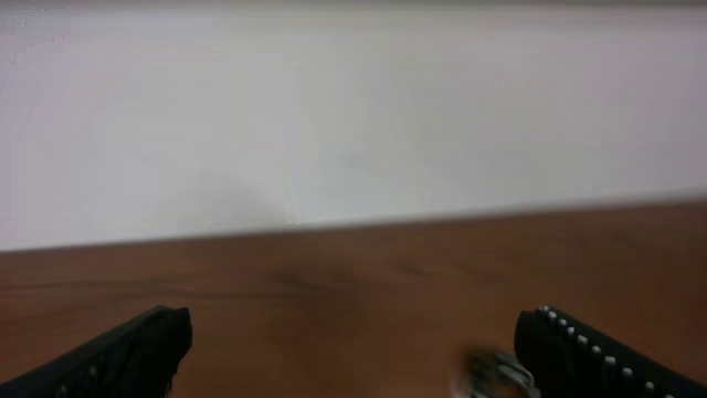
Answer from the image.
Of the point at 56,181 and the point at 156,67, the point at 56,181 is lower.
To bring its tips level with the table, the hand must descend 16.0 inches.
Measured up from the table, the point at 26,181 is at 5.6 inches.
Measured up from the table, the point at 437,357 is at 0.0 inches.
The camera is 19.5 inches above the table.
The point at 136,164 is 6.4 inches above the table.
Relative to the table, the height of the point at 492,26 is 13.8 inches.
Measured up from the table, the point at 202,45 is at 12.9 inches.
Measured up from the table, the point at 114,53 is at 12.6 inches.
